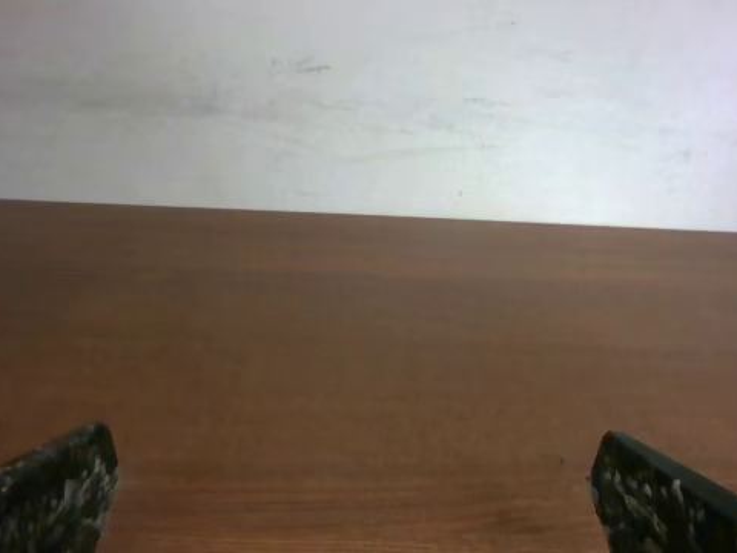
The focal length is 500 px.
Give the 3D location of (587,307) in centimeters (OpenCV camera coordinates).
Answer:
(20.5, 3.0, 46.8)

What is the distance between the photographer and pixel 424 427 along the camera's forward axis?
0.33 meters

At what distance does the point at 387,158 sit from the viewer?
59.8 centimetres

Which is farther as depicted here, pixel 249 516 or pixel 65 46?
pixel 65 46

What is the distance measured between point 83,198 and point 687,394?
67.1cm

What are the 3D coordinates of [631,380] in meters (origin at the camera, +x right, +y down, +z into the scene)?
(0.202, 0.079, 0.381)

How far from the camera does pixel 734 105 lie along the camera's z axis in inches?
22.48

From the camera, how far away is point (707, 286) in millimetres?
517

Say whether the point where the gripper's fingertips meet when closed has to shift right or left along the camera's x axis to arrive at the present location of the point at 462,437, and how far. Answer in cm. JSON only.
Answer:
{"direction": "right", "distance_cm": 6.3}

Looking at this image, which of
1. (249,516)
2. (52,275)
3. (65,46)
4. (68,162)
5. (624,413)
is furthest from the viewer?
(68,162)

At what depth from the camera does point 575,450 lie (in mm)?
317

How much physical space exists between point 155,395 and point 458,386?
21.3cm

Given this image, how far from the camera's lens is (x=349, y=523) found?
0.27m

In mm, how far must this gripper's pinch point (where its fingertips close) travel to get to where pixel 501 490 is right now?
227

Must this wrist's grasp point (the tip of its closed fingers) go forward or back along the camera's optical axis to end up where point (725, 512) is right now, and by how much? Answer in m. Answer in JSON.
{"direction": "back", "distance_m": 0.029}

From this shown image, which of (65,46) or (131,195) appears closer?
(65,46)

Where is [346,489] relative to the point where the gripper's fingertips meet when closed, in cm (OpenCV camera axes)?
(-1.1, 8.7, 18.8)

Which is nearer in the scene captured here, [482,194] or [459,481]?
[459,481]

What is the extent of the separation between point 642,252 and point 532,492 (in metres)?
0.40

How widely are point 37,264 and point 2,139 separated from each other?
211mm

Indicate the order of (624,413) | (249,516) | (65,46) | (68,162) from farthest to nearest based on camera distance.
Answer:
(68,162), (65,46), (624,413), (249,516)

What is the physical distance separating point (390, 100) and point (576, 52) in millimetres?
208

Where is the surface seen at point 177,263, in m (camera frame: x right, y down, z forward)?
(-0.192, -0.013, 0.500)

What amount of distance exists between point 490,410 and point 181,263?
33.1cm

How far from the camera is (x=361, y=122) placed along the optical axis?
576 mm

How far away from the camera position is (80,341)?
38.4 cm

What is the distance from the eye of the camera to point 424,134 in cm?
58.4
